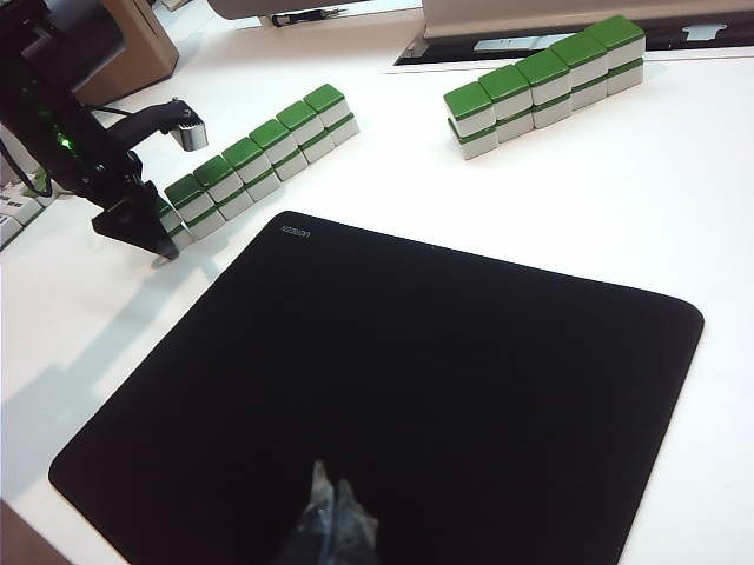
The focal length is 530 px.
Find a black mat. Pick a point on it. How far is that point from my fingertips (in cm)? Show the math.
Where the fingertips would meet: at (333, 489), depth ≈ 9.6 cm
Black mat: at (401, 401), depth ≈ 33.4 cm
Forward = object depth - fingertip depth = 33.4 - 9.6 = 23.8 cm
Right of the fingertips ≈ 2.0 cm
Down from the fingertips ≈ 3.9 cm
Straight-line distance = √(forward² + right² + down²) = √(23.8² + 2.0² + 3.9²) = 24.2 cm
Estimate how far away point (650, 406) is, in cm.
28.3
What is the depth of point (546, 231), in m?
0.391
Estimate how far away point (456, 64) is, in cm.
59.2
